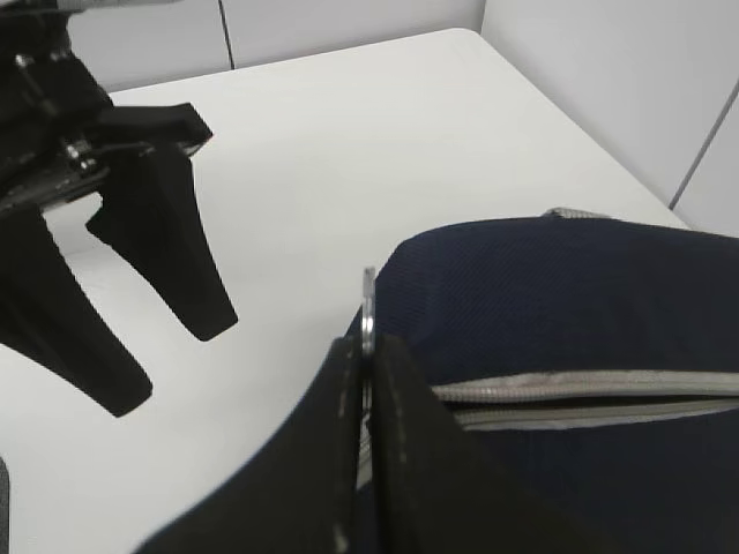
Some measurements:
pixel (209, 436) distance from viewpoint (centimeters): 39.2
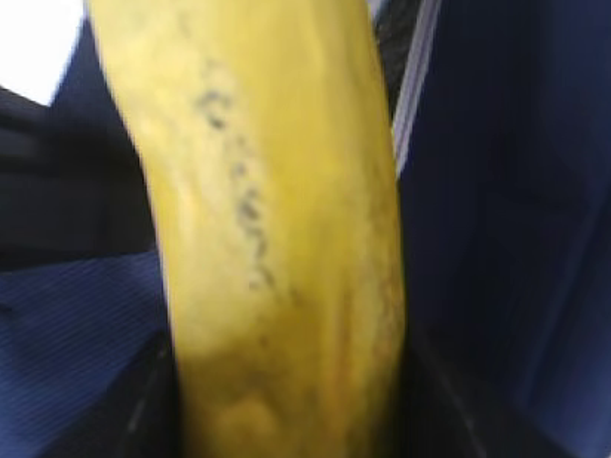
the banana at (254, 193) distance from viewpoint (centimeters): 8.9
